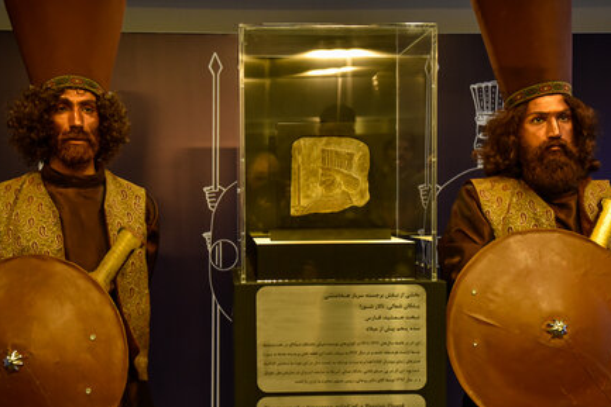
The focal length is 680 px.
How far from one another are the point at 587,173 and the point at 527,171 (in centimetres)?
23

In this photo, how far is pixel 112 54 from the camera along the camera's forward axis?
213 cm

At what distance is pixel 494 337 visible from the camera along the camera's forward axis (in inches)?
63.5

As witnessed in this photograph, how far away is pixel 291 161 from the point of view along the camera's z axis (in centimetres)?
160

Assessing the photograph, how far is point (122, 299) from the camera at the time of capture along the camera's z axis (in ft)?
6.68

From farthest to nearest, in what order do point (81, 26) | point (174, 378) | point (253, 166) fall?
1. point (174, 378)
2. point (81, 26)
3. point (253, 166)

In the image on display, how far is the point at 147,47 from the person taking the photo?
2.76 meters

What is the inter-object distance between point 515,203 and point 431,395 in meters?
0.64

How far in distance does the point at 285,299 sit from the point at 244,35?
2.00 feet

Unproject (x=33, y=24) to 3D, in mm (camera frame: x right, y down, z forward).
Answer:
(-785, -517, 2019)

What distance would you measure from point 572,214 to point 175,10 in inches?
74.4

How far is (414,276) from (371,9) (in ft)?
5.60

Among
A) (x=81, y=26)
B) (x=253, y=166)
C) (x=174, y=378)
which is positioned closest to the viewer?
(x=253, y=166)

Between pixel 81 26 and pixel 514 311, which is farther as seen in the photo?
pixel 81 26

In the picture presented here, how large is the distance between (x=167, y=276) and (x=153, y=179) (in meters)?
0.40

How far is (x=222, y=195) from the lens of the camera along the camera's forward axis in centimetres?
280

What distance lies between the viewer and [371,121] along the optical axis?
1.61 metres

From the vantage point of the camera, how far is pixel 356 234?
1.62 m

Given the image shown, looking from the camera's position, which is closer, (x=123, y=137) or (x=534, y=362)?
(x=534, y=362)

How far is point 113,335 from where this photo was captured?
173cm

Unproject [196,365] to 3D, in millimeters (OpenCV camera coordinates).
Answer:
(-440, 659, 2770)

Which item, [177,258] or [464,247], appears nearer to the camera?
[464,247]

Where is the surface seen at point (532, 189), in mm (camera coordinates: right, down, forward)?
(664, -41, 1971)
